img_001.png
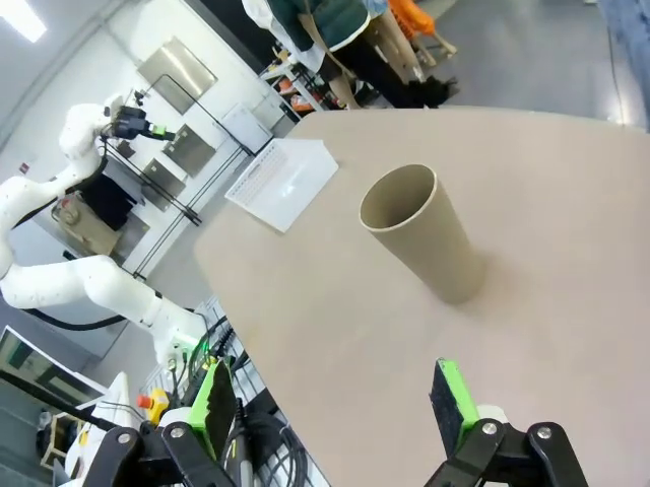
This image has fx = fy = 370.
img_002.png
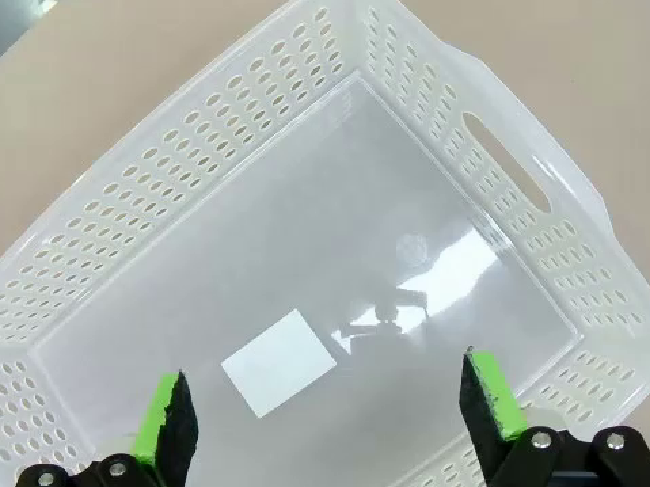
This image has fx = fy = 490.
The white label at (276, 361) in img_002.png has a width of 1.4 inches.
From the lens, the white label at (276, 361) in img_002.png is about 9.5 inches away.
